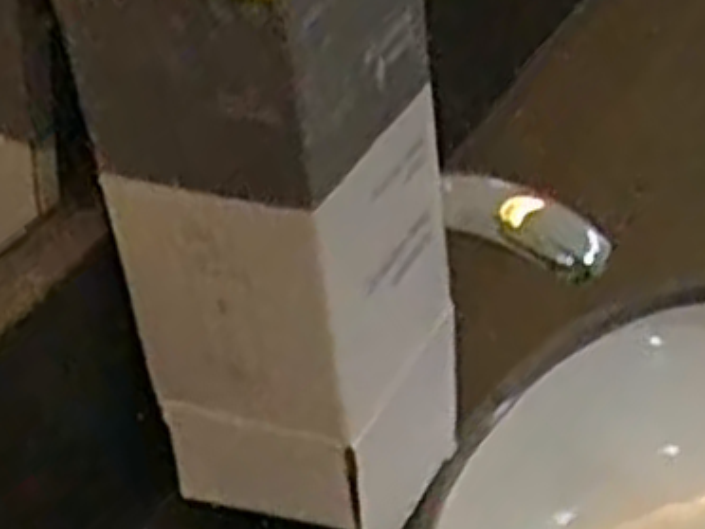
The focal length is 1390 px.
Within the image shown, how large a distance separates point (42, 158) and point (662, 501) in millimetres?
568

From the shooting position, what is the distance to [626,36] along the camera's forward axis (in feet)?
4.860

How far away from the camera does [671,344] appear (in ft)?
3.317

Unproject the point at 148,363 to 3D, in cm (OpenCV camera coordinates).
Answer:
(-10.0, 4.9, 69.5)

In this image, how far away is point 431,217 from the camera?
692mm

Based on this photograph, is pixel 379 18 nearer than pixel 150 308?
Yes

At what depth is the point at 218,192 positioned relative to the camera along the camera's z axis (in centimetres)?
60.2

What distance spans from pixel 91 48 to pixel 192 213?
0.275ft

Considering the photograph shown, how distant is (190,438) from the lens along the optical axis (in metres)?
0.711

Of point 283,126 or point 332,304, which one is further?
point 332,304

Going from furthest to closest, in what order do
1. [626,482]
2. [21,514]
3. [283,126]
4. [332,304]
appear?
[626,482] > [21,514] > [332,304] > [283,126]

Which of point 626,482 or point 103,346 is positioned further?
point 626,482

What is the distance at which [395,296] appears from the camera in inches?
26.52

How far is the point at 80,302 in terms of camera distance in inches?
27.07

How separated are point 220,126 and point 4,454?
8.65 inches

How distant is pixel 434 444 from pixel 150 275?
8.47 inches

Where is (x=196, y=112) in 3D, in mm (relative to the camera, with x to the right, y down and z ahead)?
(-64, -62, 576)

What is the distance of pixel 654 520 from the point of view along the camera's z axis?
100.6 centimetres

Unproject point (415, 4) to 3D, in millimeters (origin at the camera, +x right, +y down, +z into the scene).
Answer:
(28, -115, 615)

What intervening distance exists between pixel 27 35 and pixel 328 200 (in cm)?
14.7

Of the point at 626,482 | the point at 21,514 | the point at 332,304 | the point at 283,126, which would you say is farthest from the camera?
the point at 626,482

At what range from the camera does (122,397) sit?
0.707 metres

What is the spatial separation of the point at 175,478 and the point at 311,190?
0.217m
